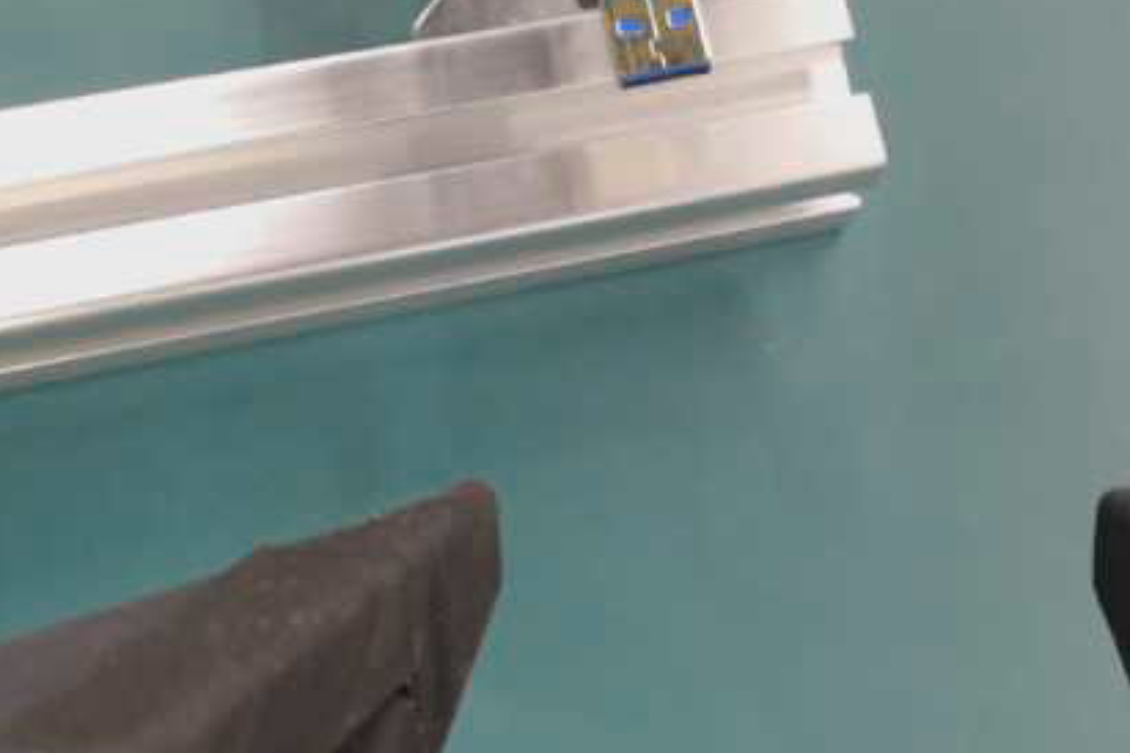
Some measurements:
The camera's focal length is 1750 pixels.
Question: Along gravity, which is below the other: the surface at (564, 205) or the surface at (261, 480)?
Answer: It's the surface at (261, 480).

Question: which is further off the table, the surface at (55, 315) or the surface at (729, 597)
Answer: It's the surface at (55, 315).

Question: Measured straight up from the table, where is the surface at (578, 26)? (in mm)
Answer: Its height is 29 millimetres.

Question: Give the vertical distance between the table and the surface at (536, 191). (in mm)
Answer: It's 28 millimetres up.

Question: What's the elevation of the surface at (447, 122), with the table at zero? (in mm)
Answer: It's 28 millimetres up.

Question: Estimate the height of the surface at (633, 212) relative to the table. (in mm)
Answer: It's 27 millimetres up.

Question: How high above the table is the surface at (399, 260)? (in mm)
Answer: Its height is 27 millimetres.

